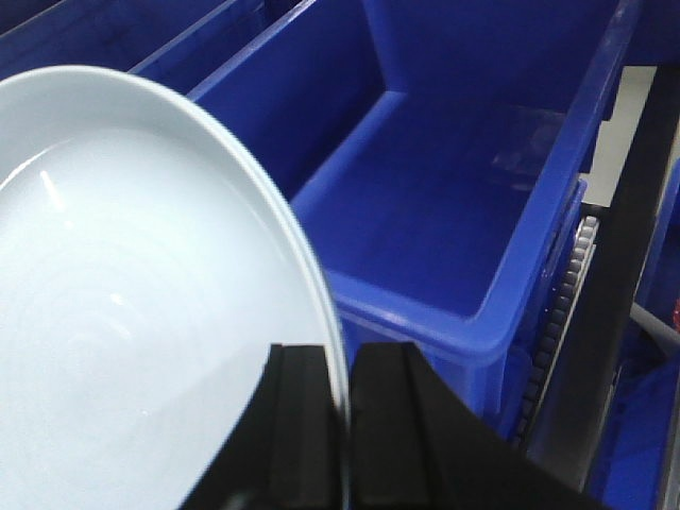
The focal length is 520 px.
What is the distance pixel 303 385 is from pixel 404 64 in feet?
2.220

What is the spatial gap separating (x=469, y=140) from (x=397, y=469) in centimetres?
59.5

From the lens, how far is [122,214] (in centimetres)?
15.5

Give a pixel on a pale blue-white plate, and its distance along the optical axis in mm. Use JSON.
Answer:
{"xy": [128, 318], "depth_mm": 156}

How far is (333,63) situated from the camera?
26.42 inches

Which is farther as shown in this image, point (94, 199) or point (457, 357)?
point (457, 357)

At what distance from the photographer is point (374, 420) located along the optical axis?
90 mm

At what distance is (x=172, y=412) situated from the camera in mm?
150

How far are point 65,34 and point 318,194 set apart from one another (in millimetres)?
488

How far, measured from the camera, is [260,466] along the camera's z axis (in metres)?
0.076

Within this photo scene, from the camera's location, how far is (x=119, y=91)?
142mm

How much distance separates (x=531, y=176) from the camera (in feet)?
1.858

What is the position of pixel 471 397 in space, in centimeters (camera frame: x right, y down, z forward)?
(7.2, 8.8, 28.8)

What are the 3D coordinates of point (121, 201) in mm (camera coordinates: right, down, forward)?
(-64, -10, 155)

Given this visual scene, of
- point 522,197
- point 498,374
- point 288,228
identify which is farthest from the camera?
point 522,197

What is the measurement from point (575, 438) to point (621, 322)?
108 millimetres

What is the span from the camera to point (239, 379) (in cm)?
14.3

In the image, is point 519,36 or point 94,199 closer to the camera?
point 94,199
